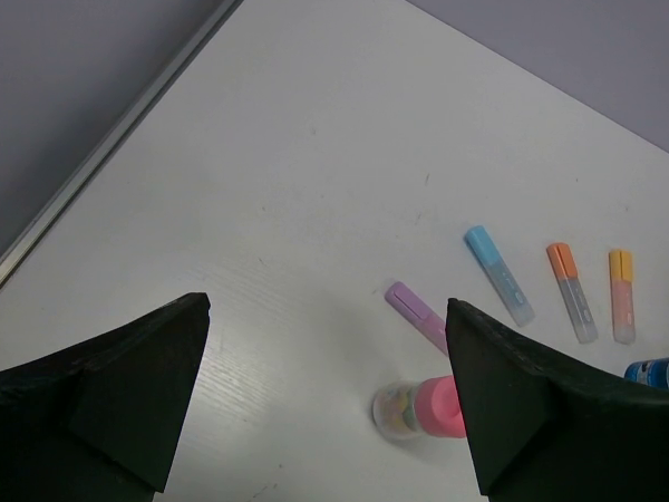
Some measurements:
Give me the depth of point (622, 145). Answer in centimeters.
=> 62.6 cm.
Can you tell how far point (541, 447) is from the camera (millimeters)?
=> 76 mm.
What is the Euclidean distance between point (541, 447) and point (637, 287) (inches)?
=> 22.5 in.
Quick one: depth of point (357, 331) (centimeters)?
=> 42.4 cm.
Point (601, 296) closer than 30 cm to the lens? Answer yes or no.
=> No.
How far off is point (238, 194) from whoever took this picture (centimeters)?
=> 44.5 cm.
